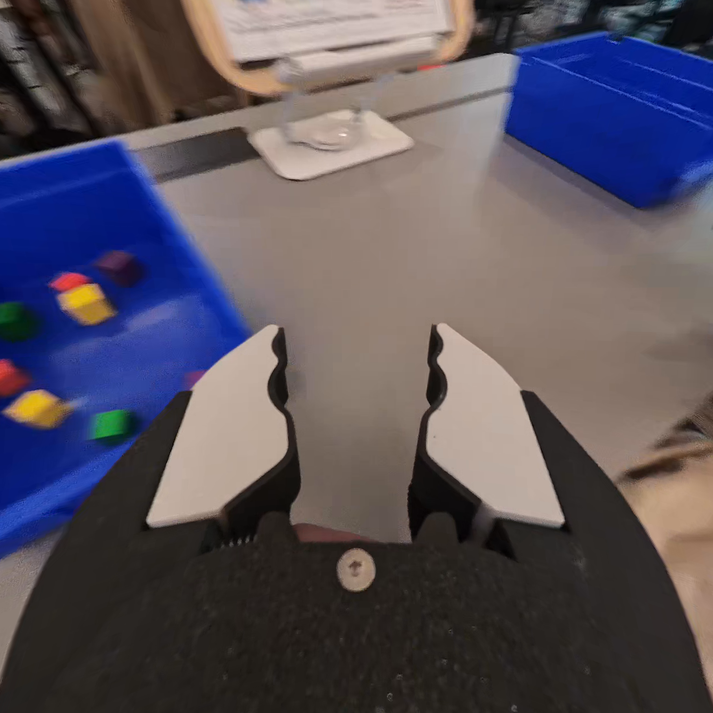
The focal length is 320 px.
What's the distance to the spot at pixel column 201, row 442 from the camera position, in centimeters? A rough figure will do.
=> About 8 cm.
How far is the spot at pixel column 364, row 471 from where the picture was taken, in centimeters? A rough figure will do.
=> Somewhere near 24 cm.
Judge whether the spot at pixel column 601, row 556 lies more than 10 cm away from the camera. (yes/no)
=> no
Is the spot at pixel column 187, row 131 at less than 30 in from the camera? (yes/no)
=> yes
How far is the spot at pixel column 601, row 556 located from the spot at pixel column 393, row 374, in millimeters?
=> roughly 232 mm
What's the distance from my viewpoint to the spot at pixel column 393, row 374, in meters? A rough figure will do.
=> That's 0.29 m.
